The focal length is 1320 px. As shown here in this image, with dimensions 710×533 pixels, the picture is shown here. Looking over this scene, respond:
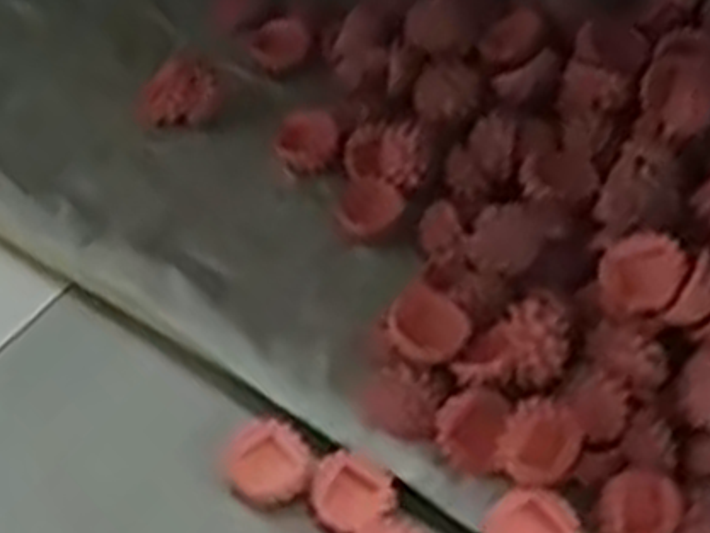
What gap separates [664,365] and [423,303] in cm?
5.8

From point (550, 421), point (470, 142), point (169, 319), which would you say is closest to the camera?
point (550, 421)

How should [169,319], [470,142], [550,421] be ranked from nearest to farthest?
[550,421]
[169,319]
[470,142]

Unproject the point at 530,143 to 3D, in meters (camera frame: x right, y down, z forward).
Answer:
(0.048, -0.034, 0.373)

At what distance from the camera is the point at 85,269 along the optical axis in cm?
35.2

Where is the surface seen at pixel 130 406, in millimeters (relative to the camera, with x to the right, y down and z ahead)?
(-59, 37, 341)

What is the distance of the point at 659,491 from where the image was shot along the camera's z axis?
31.5 cm

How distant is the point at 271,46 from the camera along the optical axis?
0.416 m

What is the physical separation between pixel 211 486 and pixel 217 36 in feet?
0.525

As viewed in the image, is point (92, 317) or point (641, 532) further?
point (92, 317)

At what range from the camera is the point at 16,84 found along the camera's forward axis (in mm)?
390

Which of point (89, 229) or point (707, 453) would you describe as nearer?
point (707, 453)

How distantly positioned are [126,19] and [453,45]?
108 mm

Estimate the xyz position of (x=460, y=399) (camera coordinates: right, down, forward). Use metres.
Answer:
(0.024, 0.031, 0.317)

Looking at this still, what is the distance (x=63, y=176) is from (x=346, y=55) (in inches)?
3.79

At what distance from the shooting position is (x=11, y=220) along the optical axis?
0.360m

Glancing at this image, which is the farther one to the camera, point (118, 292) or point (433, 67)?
point (433, 67)

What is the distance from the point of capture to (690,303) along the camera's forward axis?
0.322 metres

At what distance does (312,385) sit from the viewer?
33.4 cm

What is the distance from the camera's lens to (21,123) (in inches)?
14.87

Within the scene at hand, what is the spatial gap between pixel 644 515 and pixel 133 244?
14.7 centimetres

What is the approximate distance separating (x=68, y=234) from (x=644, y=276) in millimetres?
151

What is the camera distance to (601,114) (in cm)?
38.0
